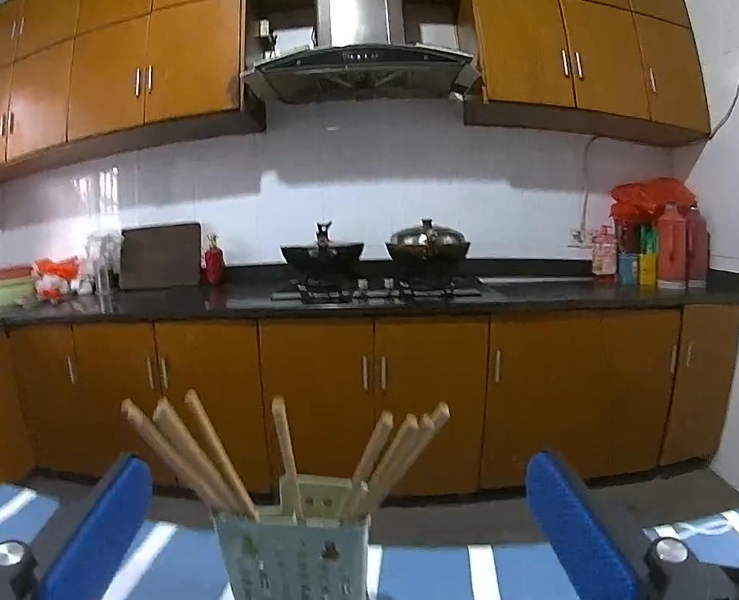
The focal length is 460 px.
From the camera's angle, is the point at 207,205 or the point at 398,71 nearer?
the point at 398,71

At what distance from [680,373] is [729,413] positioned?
40.1 centimetres

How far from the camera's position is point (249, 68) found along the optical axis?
1.59 metres

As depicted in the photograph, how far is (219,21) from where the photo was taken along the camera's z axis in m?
1.50

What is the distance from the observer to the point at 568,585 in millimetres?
392

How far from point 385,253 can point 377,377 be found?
0.68 meters

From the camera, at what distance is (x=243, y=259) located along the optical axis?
1992 millimetres

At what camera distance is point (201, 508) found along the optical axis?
150.8cm

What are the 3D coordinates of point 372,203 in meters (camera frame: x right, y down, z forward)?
(0.014, -0.422, 1.960)

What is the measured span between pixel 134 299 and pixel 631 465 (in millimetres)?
2134

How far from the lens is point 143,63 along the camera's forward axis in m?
1.52

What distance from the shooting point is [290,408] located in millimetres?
1496

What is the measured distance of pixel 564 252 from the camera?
77.72 inches

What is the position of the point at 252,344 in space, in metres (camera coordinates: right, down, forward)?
(-0.383, 0.143, 1.463)

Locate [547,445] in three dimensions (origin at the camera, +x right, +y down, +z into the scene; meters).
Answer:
(0.654, 0.516, 1.515)

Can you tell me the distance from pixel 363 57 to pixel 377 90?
0.34 meters

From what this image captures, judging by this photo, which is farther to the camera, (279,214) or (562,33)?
(279,214)

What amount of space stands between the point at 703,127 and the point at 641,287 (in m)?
0.82

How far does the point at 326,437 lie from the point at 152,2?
1.90 meters

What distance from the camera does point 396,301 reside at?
1.49m
